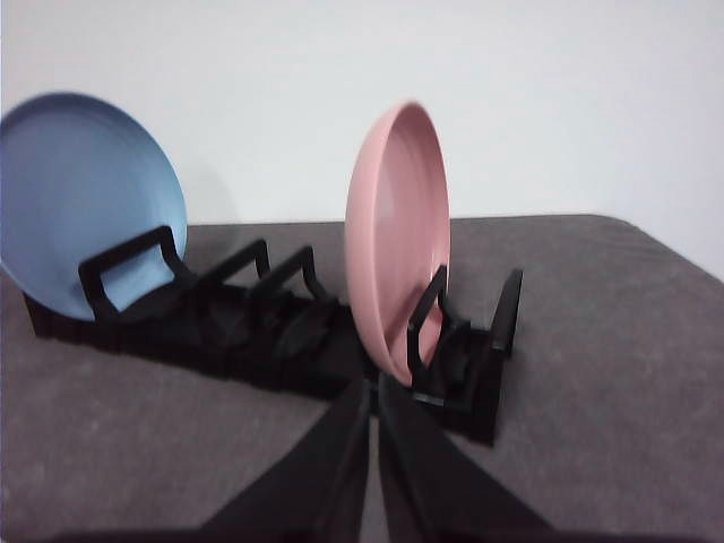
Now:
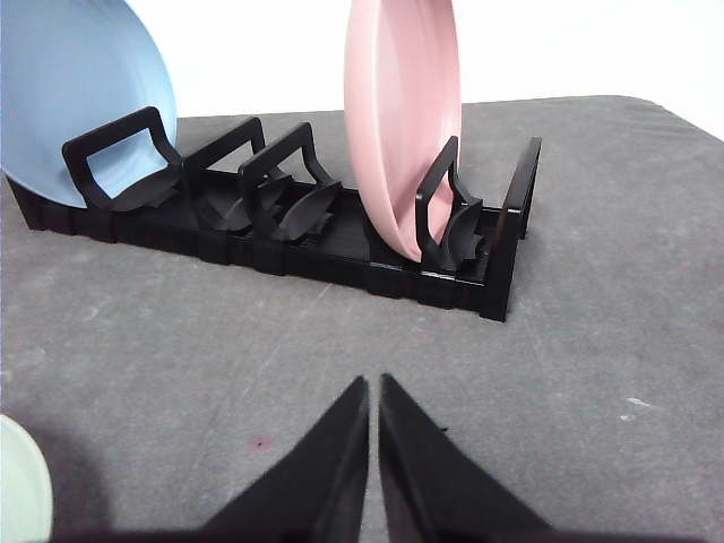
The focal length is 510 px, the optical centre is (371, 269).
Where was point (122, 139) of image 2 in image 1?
[134, 255]
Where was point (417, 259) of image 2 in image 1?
[408, 384]
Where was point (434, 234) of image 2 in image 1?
[425, 357]
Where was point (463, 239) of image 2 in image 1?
[452, 361]
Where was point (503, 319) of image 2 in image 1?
[491, 445]
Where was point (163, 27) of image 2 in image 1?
[179, 146]
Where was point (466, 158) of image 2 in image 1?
[455, 275]
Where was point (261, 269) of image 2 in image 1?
[258, 386]
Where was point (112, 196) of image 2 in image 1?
[120, 309]
